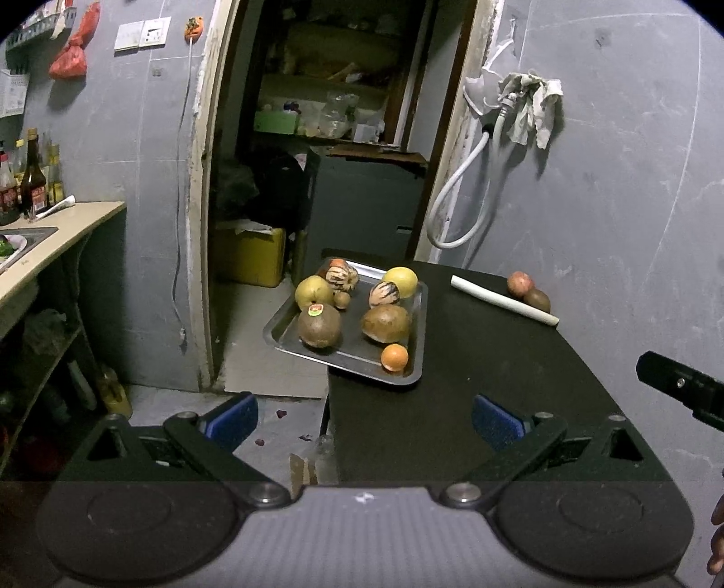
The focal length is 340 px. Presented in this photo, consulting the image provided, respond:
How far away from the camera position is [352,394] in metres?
0.386

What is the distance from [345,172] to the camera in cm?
123.9

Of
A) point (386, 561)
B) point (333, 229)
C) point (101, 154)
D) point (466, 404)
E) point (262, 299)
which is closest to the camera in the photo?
point (386, 561)

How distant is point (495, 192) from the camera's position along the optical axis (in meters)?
0.904

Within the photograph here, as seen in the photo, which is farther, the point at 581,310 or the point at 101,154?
the point at 101,154

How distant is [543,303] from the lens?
65.1 centimetres

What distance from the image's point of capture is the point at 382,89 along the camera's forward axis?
1.811m

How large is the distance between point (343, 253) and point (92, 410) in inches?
46.43

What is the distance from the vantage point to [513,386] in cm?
45.3

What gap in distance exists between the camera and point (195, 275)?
97.5 cm

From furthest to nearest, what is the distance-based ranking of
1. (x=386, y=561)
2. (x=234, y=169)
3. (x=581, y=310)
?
(x=234, y=169)
(x=581, y=310)
(x=386, y=561)

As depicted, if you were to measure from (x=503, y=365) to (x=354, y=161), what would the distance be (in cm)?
102.8

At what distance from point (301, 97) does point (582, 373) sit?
2.089 m

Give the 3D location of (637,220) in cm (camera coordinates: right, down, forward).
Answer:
(48.4, -16.6, 43.5)

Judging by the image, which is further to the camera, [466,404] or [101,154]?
[101,154]

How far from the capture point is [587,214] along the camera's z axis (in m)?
0.561

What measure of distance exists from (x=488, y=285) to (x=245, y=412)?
0.721 m

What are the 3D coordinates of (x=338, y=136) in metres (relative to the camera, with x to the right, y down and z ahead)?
(-0.172, -1.134, 1.938)

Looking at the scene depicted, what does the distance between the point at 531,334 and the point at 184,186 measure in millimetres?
958

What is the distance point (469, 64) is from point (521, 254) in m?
0.597

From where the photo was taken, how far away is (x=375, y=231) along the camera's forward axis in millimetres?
1406

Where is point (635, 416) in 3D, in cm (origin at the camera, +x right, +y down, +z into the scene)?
(45.7, 17.5, 41.3)

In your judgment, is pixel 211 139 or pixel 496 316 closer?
pixel 496 316
